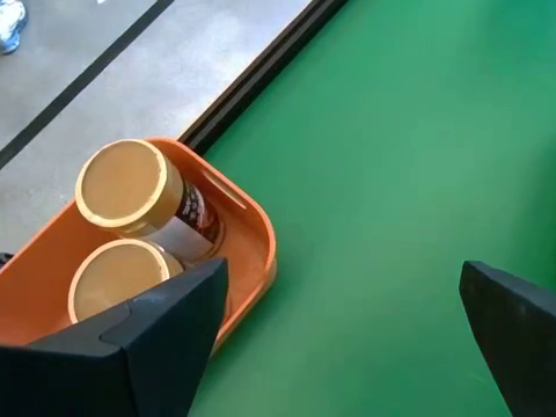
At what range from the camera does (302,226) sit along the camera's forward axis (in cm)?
32.2

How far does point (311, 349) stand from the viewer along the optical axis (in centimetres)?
28.8

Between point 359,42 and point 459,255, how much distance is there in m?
0.23

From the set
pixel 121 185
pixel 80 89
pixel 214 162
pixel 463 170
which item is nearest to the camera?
pixel 121 185

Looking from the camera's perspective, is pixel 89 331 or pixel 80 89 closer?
pixel 89 331

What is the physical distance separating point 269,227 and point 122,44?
1.65m

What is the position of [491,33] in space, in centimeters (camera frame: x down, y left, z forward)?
(-17.2, -20.9, 34.9)

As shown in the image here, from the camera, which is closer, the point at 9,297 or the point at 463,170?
the point at 9,297

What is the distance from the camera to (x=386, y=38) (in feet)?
1.22

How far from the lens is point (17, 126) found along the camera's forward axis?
1.55m

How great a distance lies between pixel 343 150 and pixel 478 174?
0.389ft

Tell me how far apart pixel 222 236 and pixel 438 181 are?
0.624ft

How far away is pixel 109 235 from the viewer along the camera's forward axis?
31.1 cm

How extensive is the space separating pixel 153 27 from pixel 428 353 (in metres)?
1.71

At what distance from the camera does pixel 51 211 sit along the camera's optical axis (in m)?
1.39

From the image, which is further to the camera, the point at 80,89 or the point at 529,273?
the point at 80,89

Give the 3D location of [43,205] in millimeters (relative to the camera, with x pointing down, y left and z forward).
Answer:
(-10, 832, 1404)

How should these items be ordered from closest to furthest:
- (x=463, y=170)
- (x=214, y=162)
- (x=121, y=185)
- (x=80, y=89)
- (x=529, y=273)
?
(x=121, y=185) → (x=529, y=273) → (x=463, y=170) → (x=214, y=162) → (x=80, y=89)

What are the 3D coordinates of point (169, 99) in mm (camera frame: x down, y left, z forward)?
(-414, 406, 1460)

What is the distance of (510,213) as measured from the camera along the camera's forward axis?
29.0cm

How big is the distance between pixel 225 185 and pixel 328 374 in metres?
0.16

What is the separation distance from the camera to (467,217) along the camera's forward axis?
0.30 m

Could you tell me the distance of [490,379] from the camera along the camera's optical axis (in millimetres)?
255
